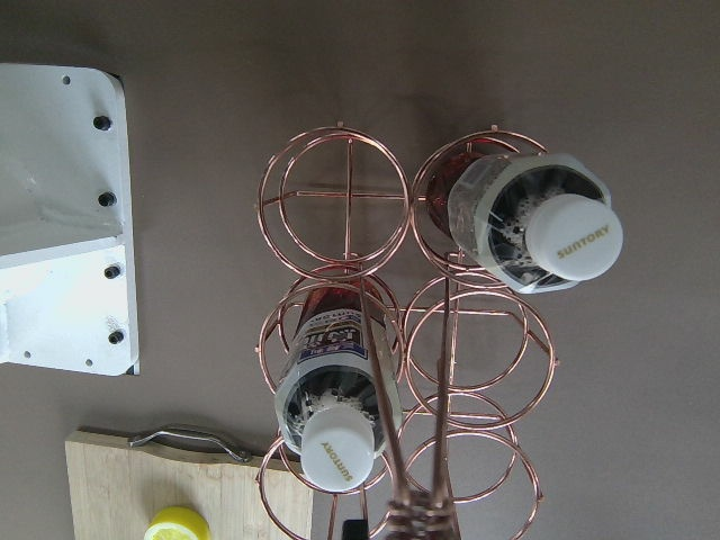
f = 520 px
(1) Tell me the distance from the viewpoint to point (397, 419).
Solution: ~280 millimetres
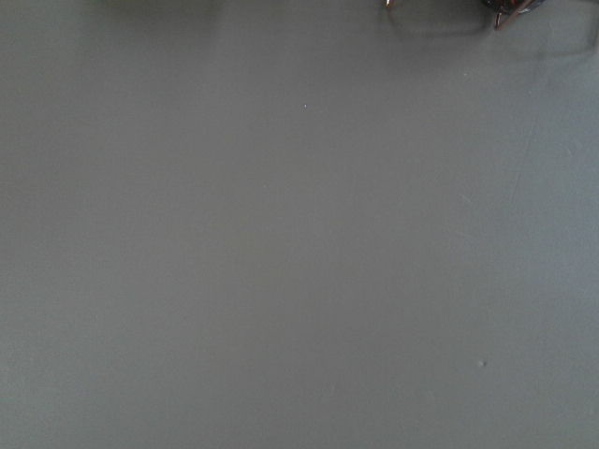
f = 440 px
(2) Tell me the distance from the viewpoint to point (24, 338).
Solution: ~364 millimetres
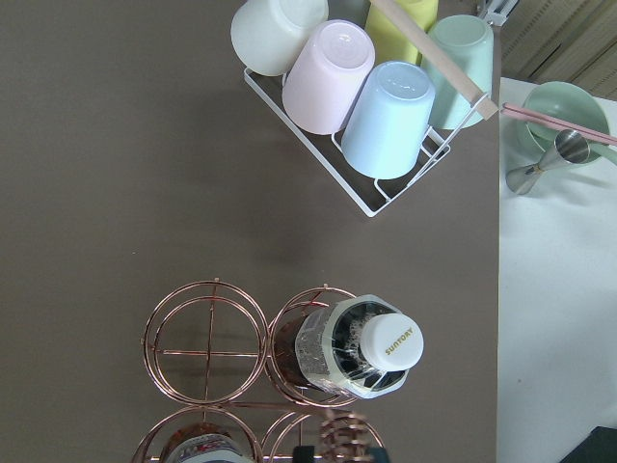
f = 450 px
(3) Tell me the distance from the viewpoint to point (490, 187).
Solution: ~534 millimetres
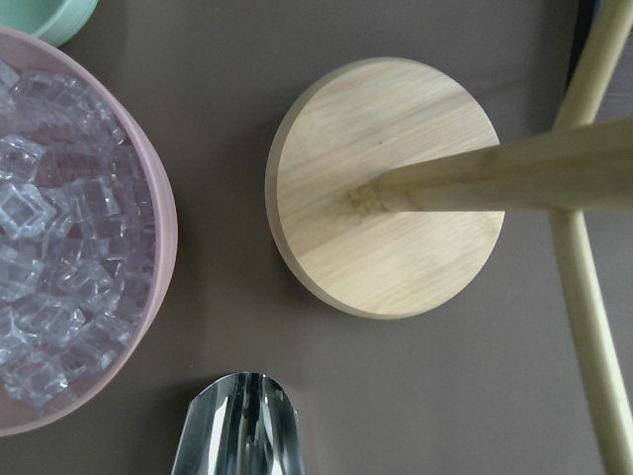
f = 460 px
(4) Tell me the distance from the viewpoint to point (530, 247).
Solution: ~295 millimetres
